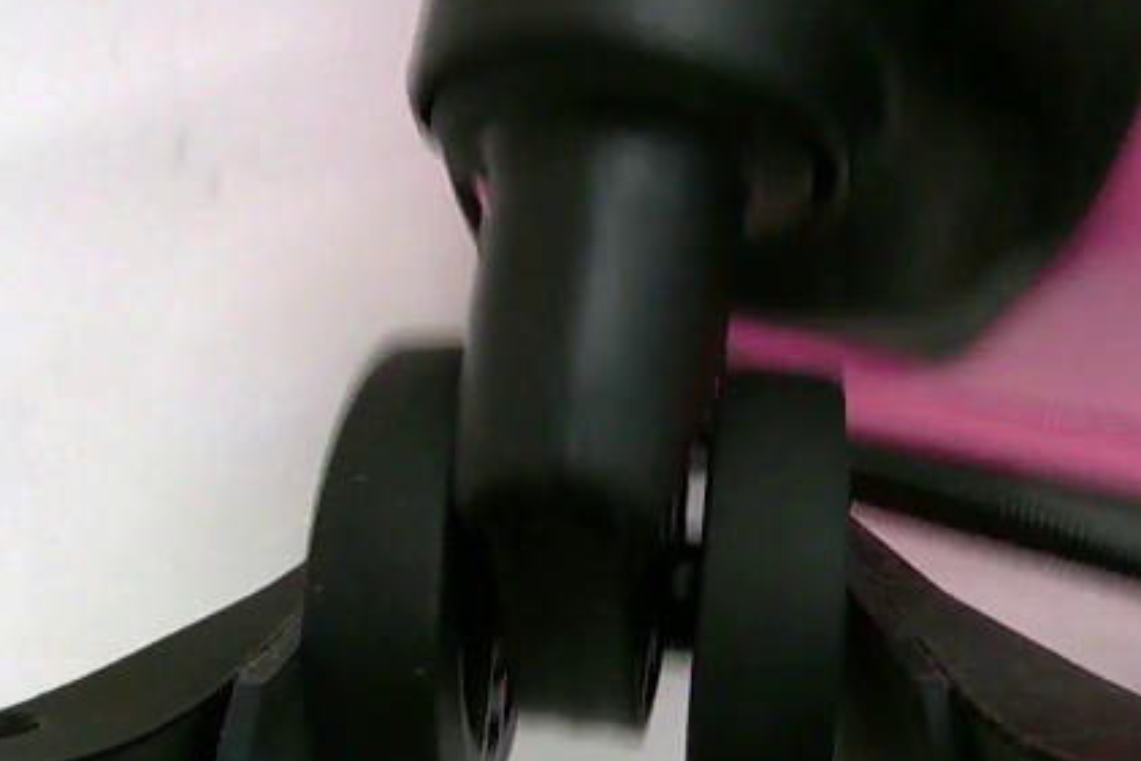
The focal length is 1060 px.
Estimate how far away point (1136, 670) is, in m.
0.287
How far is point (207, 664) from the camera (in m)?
0.090
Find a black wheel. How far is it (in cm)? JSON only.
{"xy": [773, 607], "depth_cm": 9.4}
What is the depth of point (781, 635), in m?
0.093
